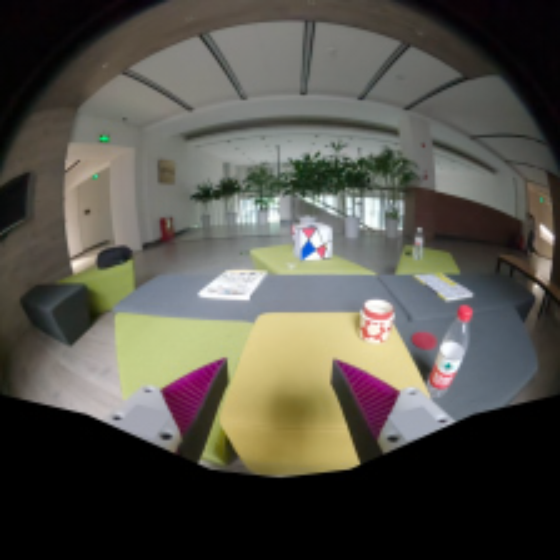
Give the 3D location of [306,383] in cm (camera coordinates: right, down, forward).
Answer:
(5.5, 22.1, 42.4)

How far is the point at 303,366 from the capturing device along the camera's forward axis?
1.570 ft

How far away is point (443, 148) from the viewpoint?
441.6 centimetres

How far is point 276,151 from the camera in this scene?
7.099 metres

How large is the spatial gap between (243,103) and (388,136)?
13.669 ft

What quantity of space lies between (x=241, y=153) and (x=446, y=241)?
740.0 cm

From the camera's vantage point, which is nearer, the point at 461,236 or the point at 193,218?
the point at 461,236

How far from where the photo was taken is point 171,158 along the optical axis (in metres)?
4.750

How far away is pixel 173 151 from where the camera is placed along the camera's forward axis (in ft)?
15.607

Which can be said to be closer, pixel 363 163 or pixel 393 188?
pixel 363 163

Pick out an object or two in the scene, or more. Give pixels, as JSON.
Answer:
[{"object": "long bench", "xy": [523, 266]}]

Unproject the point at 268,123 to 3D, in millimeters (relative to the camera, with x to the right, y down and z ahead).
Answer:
(-326, -4361, 4983)

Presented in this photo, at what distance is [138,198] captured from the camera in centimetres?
399.7

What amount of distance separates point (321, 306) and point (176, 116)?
201.95 inches

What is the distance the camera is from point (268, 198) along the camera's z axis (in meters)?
6.248

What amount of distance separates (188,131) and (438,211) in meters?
6.979

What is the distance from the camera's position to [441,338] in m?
0.552

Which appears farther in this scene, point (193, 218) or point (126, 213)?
point (193, 218)
